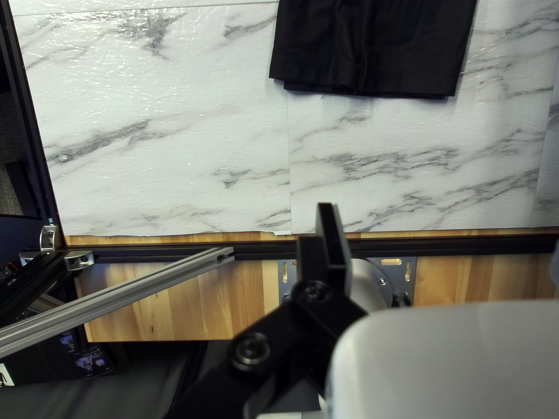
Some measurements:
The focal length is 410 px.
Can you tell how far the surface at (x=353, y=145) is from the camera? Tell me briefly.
Approximately 19.7 inches.
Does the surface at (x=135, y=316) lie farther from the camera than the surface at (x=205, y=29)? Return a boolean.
True
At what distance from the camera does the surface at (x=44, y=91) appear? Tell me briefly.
Roughly 19.2 inches from the viewpoint.
